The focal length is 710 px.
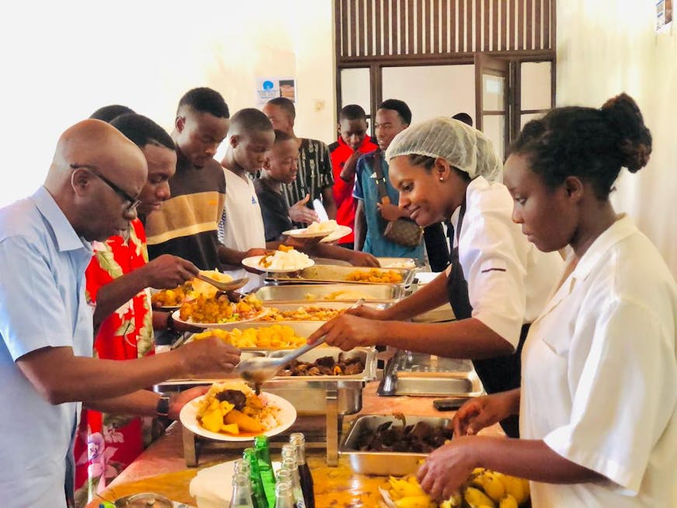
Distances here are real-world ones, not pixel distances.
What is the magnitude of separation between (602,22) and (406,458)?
4478 mm

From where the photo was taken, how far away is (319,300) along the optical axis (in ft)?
9.69

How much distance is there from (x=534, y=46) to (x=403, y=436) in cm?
584

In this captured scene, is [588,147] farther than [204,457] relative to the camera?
No

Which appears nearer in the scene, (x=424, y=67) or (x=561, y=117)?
(x=561, y=117)

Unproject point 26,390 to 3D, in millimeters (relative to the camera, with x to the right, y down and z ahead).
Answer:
(-585, 255, 1334)

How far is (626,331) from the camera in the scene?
1.05m

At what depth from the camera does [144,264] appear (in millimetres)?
2107

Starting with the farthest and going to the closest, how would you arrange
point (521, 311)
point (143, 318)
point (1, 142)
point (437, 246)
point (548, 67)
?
point (548, 67) → point (437, 246) → point (1, 142) → point (143, 318) → point (521, 311)

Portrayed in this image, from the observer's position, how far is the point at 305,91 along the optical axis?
662 centimetres

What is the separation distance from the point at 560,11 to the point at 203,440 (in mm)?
5986

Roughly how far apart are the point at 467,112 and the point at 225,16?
3.13 metres

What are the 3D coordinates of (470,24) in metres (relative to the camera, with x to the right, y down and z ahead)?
(1.24, -2.16, 6.72)

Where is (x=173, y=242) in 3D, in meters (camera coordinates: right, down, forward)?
(-0.64, -0.04, 2.78)

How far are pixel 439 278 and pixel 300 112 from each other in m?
4.58

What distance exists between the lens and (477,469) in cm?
139

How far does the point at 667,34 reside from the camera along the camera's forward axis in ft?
11.3

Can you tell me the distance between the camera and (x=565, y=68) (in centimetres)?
638

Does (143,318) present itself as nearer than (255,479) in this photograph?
No

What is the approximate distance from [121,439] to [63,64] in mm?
1941

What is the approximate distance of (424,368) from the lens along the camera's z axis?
2408 mm

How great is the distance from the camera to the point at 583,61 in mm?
5629

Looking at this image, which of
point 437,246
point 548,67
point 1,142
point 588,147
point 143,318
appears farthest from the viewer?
point 548,67
